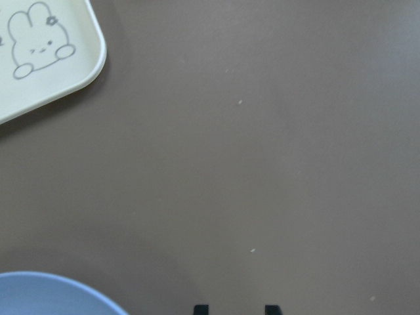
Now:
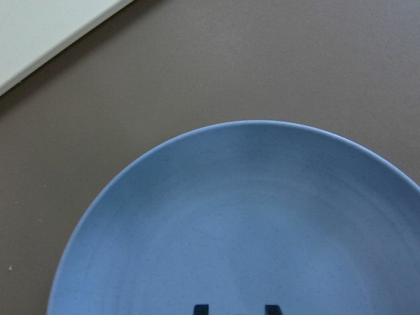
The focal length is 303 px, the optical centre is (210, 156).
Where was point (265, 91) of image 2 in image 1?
[92, 237]
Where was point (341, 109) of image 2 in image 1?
[144, 270]
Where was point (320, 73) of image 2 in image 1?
[139, 234]
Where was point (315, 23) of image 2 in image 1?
[149, 188]
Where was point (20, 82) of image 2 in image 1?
out of view
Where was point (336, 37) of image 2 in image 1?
[161, 205]
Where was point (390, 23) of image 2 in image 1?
[207, 206]
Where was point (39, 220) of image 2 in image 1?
out of view
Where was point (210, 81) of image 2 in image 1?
[53, 214]
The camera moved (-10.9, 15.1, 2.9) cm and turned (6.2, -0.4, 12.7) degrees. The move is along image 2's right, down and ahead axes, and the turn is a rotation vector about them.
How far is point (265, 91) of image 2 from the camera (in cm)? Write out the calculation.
In image 1: (92, 237)
Lens distortion: small
Without the rotation = (92, 237) rotated by (-6.2, 0.4, -12.7) degrees = (115, 298)
Disparity in y = 298 - 91 = 207 px
Pixels from centre = 298 - 156 = 142 px
Depth = (focal length * move down - pixels from centre * move ahead) / disparity = (303 * 15.1 - 142 * 2.9) / 207 = (4575.3 - 411.8) / 207 = 4163.5 / 207 = 20.1 cm
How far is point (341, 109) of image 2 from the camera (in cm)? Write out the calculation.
In image 1: (144, 270)
Lens distortion: small
Without the rotation = (144, 270) rotated by (-6.2, 0.4, -12.7) degrees = (175, 321)
Disparity in y = 321 - 109 = 212 px
Pixels from centre = 321 - 156 = 165 px
Depth = (focal length * move down - pixels from centre * move ahead) / disparity = (303 * 15.1 - 165 * 2.9) / 212 = (4575.3 - 478.5) / 212 = 4096.8 / 212 = 19.3 cm
